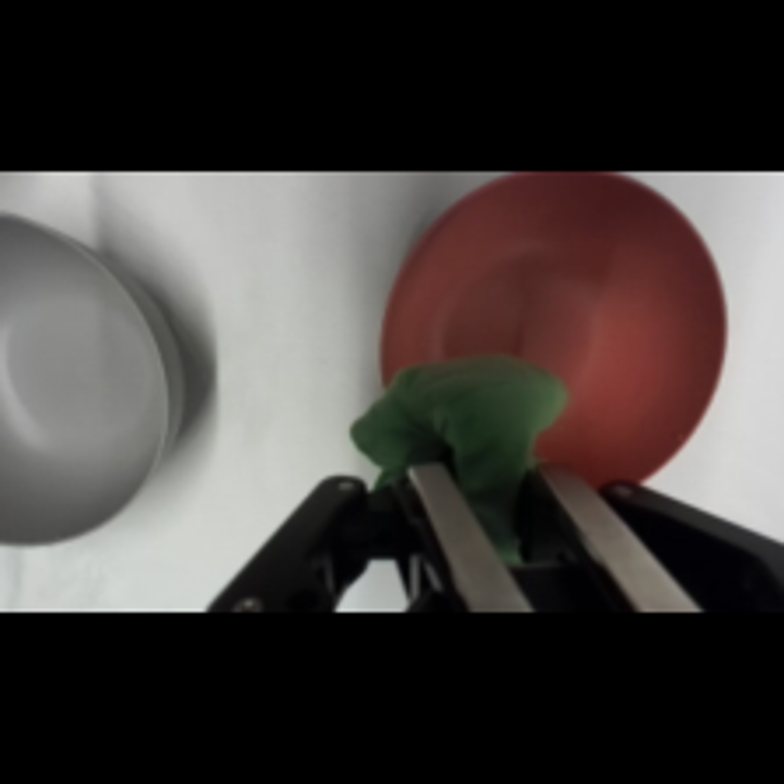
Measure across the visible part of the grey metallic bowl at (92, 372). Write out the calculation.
Real span ≈ 16.1 cm
Opposite edges: (90, 530), (91, 257)
Span in pixels = √((91 − 90)² + (530 − 257)²) = 273 px
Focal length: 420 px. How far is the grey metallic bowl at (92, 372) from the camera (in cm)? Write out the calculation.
Distance from the camera = focal length × real span / span in pixels = 420 × 16.1 / 273 = 24.8 cm
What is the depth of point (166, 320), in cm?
26.9
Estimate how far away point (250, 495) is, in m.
0.29
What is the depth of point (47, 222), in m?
0.26
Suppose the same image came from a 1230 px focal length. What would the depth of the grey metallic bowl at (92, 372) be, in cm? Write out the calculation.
Distance from the camera = focal length × real span / span in pixels = 1230 × 16.1 / 273 = 72.5 cm
